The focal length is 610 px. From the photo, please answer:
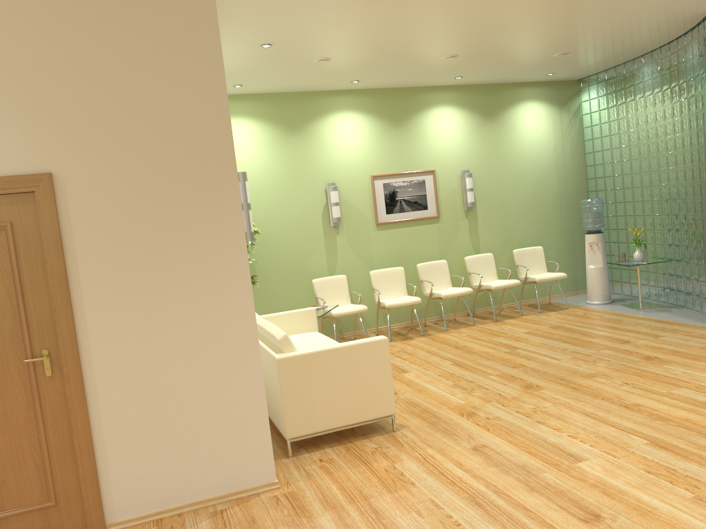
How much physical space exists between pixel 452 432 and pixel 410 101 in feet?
17.6

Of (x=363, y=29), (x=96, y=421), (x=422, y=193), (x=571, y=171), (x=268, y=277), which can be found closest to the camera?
(x=96, y=421)

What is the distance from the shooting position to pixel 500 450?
4139 millimetres

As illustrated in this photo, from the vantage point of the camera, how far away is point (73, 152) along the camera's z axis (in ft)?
11.3

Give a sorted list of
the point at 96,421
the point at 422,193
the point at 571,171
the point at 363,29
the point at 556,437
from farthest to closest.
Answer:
1. the point at 571,171
2. the point at 422,193
3. the point at 363,29
4. the point at 556,437
5. the point at 96,421

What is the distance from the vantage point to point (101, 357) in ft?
11.7

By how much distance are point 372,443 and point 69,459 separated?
6.73ft

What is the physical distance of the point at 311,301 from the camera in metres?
8.24

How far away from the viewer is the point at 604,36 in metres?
6.90

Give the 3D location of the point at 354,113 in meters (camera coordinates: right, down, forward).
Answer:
(0.01, -2.05, 8.32)

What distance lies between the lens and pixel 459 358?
6643 mm

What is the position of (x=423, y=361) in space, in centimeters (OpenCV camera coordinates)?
(77, 106, 667)

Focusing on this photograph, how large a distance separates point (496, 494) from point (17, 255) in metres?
3.03

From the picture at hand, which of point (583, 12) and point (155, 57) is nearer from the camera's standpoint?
point (155, 57)

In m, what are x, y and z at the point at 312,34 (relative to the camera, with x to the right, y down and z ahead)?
(-0.37, -2.09, 5.55)

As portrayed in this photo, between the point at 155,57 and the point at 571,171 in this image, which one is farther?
the point at 571,171

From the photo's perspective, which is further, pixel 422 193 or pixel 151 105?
pixel 422 193

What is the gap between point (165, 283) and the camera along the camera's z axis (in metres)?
3.66

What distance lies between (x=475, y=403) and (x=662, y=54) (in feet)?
18.0

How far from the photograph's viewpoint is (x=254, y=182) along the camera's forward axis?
7906 millimetres

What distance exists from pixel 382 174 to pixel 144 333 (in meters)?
5.39

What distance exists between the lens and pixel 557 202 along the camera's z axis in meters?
9.51

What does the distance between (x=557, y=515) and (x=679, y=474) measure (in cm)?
86
